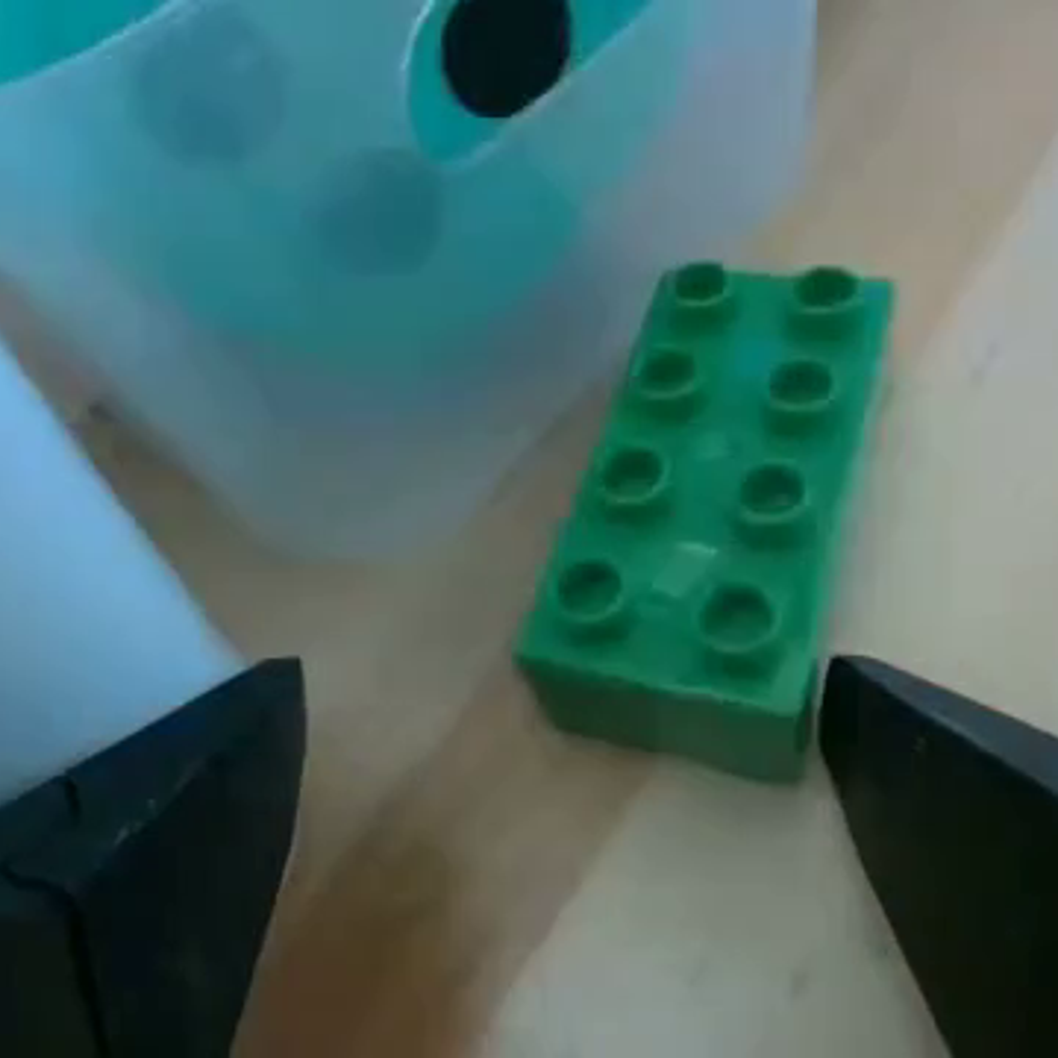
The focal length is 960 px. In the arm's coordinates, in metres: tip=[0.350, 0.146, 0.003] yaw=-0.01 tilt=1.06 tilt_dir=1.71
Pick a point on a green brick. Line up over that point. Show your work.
Green brick: at (706, 515)
Where the gripper would land: (582, 703)
Gap right in the image ≈ 0.018 m
Gap up in the image ≈ 0.017 m
Image right, in the arm's axes = (cos(yaw), sin(yaw)) = (cos(-0.01), sin(-0.01)) = (1.000, -0.010)
Image up, in the arm's axes = (-sin(yaw), cos(yaw)) = (0.010, 1.000)
Move = gap right · image right + gap up · image up = 0.018 · (1.000, -0.010) + 0.017 · (0.010, 1.000) = (0.018, 0.017) m
Target = tip + move = (0.350, 0.146) + (0.018, 0.017) = (0.368, 0.163) m
Length of the move = √(0.018² + 0.017²) = 0.025 m
Already lined up (within 0.02 m)? 0.025 ≥ 0.02, so no
